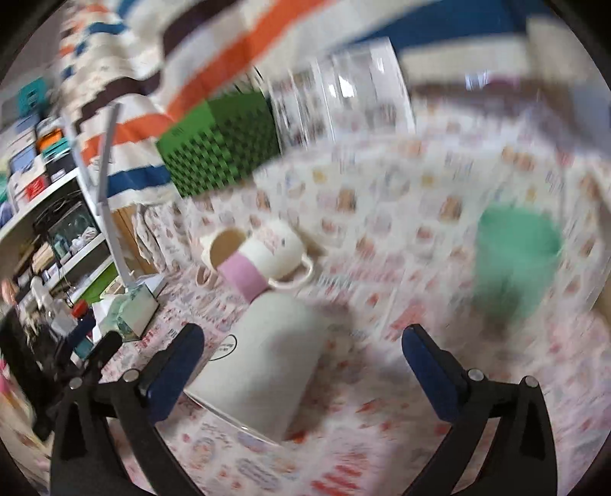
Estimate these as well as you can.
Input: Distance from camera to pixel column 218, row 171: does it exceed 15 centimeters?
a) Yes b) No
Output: a
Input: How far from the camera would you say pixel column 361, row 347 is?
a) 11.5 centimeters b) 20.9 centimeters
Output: b
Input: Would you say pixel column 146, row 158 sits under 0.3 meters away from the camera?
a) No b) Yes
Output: a
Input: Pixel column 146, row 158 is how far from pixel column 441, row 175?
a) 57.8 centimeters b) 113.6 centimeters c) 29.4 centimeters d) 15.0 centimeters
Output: a
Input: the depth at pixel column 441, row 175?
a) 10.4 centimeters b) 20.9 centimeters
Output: b
